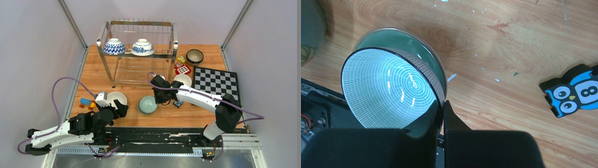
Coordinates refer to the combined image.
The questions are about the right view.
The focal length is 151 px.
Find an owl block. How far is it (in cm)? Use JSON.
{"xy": [572, 92], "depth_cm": 17.9}
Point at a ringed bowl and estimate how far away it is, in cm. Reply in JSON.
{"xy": [392, 87], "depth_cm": 18.1}
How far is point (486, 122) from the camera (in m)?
0.245
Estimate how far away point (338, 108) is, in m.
0.309
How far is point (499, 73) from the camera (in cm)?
20.7
